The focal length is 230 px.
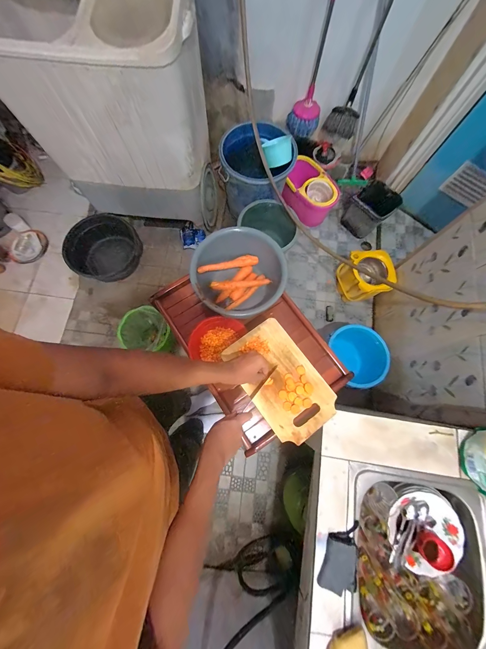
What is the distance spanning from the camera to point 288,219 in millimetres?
1335

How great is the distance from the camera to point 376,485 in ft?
2.224

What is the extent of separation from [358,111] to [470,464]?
1.790 m

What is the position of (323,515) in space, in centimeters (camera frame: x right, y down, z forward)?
(21.9, 52.4, 63.6)

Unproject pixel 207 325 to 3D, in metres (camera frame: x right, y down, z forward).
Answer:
(-0.122, 0.003, 0.802)

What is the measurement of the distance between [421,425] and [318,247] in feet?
4.146

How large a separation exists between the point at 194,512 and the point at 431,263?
130.5 cm

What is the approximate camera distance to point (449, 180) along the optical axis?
134.3cm

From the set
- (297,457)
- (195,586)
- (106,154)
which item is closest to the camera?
(195,586)

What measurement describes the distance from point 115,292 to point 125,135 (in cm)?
84.1

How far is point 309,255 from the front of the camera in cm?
161.3

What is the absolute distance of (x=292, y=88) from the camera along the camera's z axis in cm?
139.3

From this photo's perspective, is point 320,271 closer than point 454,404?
No

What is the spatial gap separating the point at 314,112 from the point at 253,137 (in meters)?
0.448

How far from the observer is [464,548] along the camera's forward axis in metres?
0.638

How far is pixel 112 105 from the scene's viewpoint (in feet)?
2.811

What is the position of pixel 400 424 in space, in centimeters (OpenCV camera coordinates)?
(46.0, 29.2, 67.7)

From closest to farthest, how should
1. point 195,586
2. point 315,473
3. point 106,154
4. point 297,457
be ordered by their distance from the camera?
point 195,586
point 315,473
point 106,154
point 297,457

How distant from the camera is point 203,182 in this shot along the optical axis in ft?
4.419

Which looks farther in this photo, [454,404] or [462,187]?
[462,187]

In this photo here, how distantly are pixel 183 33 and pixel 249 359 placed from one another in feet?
3.548

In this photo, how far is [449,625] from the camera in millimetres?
604

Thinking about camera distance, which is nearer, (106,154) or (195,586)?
(195,586)
